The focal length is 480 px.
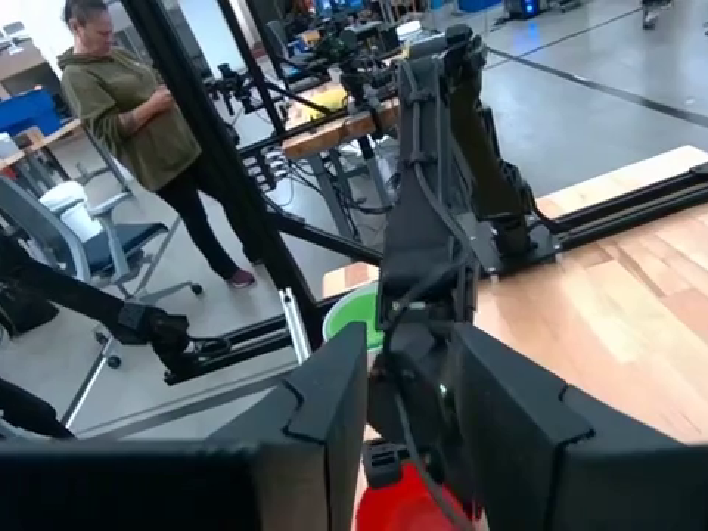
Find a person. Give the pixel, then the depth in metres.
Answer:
[137,109], 2.184 metres

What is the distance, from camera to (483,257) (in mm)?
794

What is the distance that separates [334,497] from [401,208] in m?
0.360

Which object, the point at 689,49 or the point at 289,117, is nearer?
the point at 289,117

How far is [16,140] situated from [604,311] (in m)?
4.374

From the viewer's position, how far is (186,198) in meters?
2.475

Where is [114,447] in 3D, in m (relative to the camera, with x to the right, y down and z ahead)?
(-0.017, 0.013, 0.035)

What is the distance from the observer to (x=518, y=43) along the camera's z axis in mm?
5109

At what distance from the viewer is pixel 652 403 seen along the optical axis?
49.7cm

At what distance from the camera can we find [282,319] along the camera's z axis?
83.5 centimetres

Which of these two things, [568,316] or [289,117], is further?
[289,117]

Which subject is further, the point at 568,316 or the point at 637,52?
the point at 637,52

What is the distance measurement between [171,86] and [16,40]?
5.241 meters

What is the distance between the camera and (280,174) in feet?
6.854

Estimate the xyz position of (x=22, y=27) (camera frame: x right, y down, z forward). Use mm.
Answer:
(-3108, -2240, 4541)

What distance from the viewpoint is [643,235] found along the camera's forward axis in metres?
0.720

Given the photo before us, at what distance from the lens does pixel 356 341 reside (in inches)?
3.60

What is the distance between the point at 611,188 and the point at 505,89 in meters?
3.733
